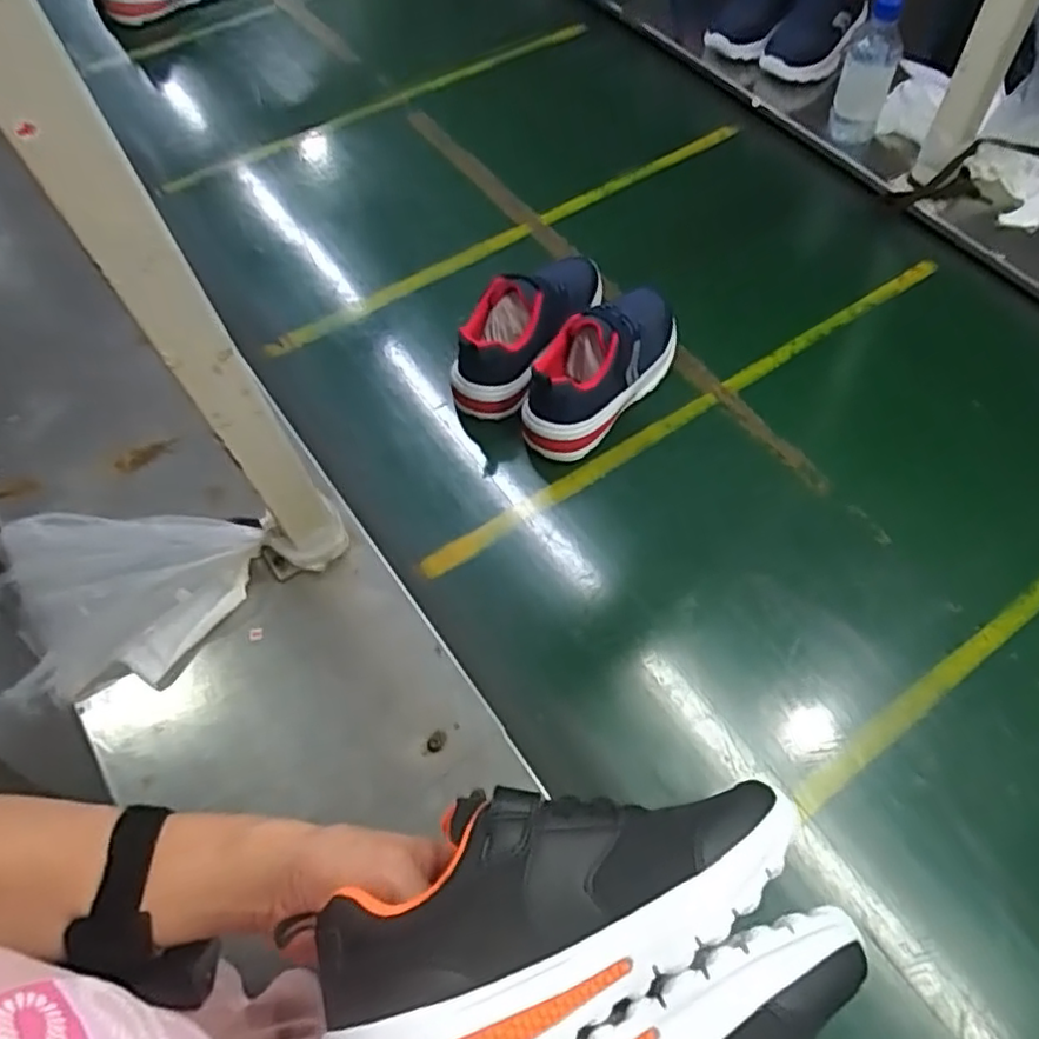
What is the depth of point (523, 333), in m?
0.751
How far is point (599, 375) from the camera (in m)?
0.722
